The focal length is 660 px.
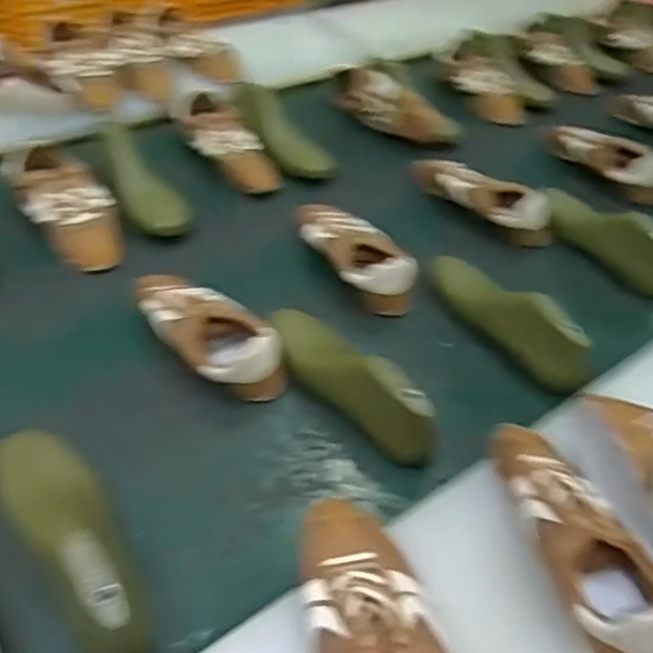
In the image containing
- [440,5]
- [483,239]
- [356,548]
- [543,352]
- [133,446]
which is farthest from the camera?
[440,5]

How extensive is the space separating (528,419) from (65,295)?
2.029 ft

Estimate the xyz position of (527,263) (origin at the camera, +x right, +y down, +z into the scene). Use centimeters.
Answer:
(32.1, -10.0, 104.5)

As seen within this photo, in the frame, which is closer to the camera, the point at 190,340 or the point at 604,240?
the point at 190,340

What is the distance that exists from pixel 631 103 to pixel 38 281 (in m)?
1.120

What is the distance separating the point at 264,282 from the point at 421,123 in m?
0.461

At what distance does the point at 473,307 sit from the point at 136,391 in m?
0.425

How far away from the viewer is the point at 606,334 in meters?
1.038

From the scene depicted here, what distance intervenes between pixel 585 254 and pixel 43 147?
2.731ft

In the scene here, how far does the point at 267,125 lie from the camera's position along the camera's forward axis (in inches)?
43.41

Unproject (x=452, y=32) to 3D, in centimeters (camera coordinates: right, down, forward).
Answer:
(28.1, -65.4, 146.1)

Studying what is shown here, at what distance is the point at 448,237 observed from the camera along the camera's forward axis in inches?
45.08

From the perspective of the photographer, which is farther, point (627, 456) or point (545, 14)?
point (545, 14)

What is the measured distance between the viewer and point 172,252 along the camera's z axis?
966 millimetres

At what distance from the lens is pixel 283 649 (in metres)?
0.522

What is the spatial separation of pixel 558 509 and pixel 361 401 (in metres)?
0.227

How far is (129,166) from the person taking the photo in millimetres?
970

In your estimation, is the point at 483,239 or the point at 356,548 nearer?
the point at 356,548

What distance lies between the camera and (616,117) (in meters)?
1.315

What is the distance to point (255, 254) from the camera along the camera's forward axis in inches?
39.16

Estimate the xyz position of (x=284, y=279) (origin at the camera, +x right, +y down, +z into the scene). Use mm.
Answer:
(-61, -69, 965)

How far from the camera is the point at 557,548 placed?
0.572 meters

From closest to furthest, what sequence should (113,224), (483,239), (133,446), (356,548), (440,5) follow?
(356,548), (133,446), (113,224), (483,239), (440,5)
